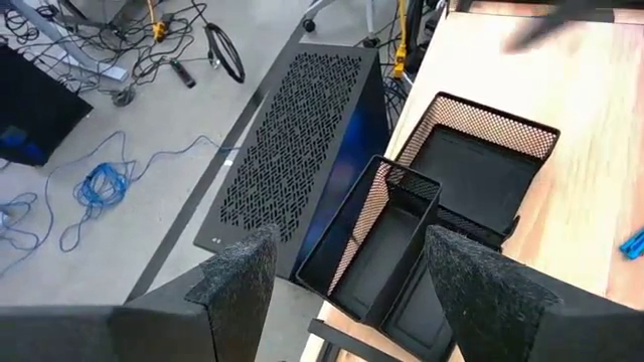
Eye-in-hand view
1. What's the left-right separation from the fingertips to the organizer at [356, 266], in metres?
Something like 0.032m to the right.
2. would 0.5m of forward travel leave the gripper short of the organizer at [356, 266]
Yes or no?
No.
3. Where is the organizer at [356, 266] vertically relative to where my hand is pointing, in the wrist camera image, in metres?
Offset is 0.202m down.
